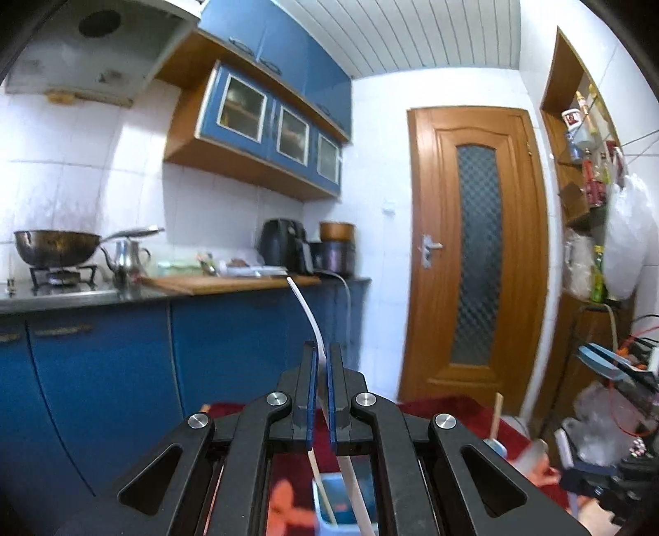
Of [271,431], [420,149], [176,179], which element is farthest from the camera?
[420,149]

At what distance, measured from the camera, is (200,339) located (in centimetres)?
62.3

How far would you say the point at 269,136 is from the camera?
40.60 inches

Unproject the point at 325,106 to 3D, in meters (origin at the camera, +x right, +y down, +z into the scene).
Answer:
(0.012, -1.059, 1.276)

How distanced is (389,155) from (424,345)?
3.967 ft

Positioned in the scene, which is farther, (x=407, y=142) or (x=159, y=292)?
(x=407, y=142)

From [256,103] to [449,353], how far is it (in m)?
1.648

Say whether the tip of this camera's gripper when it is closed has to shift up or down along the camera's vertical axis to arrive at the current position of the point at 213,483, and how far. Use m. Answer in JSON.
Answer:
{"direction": "down", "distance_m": 0.026}

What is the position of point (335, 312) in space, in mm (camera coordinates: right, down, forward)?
(58, 150, 1277)

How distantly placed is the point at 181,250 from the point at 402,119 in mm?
1565

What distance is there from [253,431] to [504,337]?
1.544 m

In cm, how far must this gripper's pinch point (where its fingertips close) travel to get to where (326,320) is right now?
109.3

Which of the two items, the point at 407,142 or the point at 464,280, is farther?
the point at 407,142

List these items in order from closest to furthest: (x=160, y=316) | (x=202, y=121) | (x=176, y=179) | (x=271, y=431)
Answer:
(x=271, y=431), (x=160, y=316), (x=202, y=121), (x=176, y=179)

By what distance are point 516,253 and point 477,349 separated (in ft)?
1.942

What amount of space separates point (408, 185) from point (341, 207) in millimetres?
480

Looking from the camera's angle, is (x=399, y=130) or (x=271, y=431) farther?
(x=399, y=130)

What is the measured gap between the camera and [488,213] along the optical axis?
117.8cm

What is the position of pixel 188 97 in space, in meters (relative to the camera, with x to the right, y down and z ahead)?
(-0.610, -0.833, 0.795)

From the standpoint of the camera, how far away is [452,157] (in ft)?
4.014

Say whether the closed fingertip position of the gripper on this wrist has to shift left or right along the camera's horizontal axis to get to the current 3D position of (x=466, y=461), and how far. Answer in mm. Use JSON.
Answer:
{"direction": "right", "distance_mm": 41}

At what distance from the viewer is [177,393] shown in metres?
0.553

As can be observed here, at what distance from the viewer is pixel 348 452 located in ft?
0.218

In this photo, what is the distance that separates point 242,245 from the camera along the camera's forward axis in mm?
1359

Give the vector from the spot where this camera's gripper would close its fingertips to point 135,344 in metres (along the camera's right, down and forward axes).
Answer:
(-0.435, 0.107, 0.326)

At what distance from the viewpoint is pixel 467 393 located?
48.96 inches

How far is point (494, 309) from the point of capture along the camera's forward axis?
1.193m
